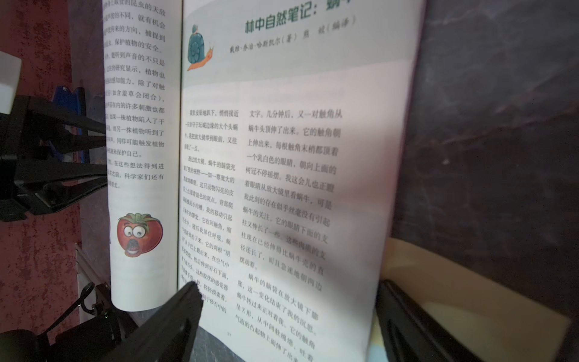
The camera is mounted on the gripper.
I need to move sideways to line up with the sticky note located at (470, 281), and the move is 70 mm to the right.
